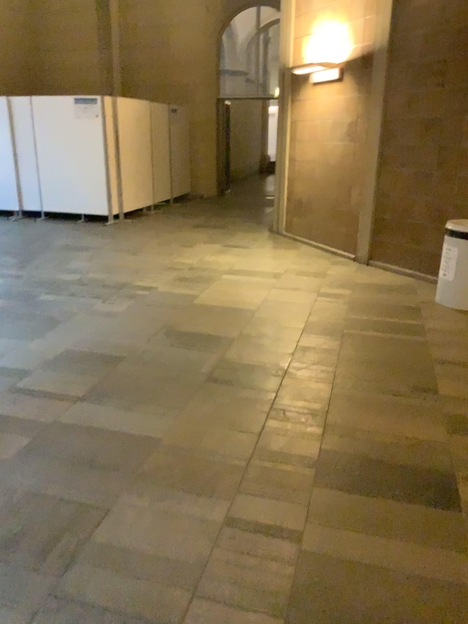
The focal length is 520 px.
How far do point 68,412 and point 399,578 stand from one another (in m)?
1.79

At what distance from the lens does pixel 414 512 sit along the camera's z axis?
6.77 feet

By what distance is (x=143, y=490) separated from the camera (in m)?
2.16

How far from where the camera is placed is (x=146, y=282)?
16.3ft

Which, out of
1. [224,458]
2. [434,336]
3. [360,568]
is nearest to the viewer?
[360,568]

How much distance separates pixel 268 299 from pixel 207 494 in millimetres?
2642

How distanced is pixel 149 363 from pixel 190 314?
3.08 feet

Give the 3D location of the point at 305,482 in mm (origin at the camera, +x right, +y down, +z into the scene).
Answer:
(309, 765, 2230)

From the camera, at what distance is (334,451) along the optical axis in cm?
246

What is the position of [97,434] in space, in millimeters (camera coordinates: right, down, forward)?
(-670, 636, 2557)

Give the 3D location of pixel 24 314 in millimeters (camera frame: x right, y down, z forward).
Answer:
(-1663, 74, 4125)

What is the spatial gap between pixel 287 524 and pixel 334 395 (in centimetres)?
112

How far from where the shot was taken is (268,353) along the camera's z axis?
3535 millimetres

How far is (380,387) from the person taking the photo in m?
3.09

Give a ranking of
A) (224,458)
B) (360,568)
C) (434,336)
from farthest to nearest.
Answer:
1. (434,336)
2. (224,458)
3. (360,568)

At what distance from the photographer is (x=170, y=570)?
5.80 ft

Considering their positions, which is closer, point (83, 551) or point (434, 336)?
point (83, 551)

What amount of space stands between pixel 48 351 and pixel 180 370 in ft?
3.10

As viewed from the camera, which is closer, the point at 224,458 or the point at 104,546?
the point at 104,546

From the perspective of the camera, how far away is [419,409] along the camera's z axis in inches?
112

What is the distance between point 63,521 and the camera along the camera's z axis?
1.98 meters

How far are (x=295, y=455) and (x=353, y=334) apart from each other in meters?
1.67
